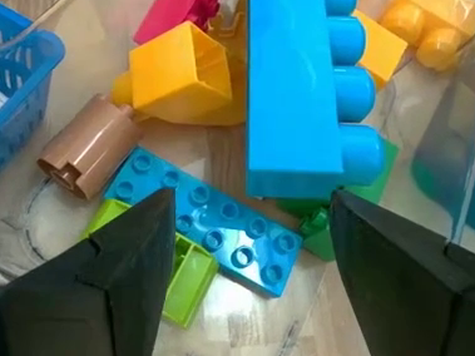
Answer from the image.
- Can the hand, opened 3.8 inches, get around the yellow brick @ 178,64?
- Yep.
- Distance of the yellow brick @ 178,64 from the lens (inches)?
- 7.3 inches.
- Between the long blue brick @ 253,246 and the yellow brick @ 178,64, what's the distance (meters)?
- 0.094 meters.
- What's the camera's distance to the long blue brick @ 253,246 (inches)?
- 7.7 inches.
